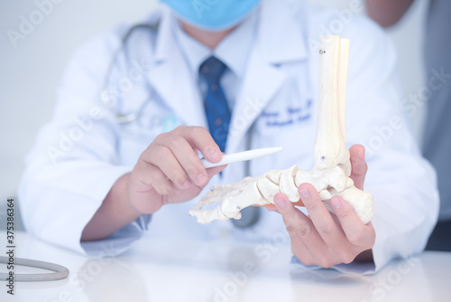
* **the skeleton foot model at pixel (325, 154) length (mm):** 284
* **the white pen width, estimated (mm):** 11
* **3D dist the skeleton foot model at pixel (325, 154) to the white pen at pixel (242, 156) (mm):** 105
